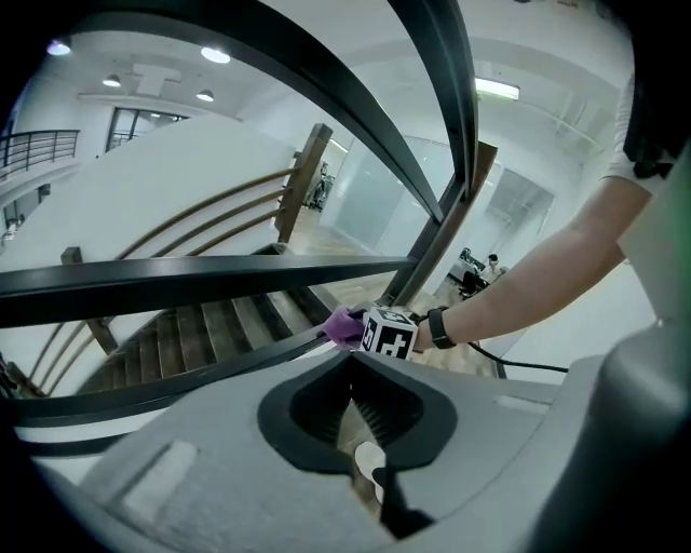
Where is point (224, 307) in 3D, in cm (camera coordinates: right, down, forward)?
(-102.2, 29.9, 115.6)

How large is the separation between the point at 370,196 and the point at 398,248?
3.940ft

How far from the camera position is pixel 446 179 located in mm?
2118

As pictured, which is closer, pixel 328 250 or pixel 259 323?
pixel 259 323

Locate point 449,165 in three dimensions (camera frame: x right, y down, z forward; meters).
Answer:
(1.616, -1.663, 2.045)

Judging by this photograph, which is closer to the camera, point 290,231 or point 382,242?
point 290,231

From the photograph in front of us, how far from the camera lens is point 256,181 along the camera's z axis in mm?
1176

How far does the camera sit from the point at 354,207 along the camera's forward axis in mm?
3263

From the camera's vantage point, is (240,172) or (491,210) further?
(491,210)

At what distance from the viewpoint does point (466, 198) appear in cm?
57.9

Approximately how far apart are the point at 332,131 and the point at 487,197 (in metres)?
2.217

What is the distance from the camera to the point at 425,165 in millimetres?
2283

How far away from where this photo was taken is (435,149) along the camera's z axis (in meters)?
2.126

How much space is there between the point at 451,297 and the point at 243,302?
3429 millimetres

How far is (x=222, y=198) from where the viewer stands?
1.061m

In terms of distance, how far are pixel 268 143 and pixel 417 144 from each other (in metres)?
2.525

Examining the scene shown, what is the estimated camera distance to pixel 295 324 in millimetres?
1025

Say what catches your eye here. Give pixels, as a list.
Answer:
- black wristband [437, 327]
